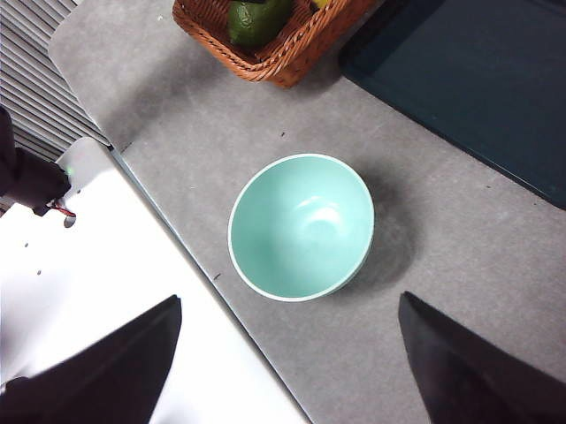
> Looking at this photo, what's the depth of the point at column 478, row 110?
About 33.5cm.
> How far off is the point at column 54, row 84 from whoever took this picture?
About 142.8cm.
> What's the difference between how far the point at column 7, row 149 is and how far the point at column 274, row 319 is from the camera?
About 8.1cm.
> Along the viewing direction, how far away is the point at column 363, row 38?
About 40.4cm.
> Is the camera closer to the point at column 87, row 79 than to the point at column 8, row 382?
No.
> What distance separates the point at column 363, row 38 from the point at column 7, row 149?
About 39.3cm.
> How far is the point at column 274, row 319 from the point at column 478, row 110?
About 24.8cm.
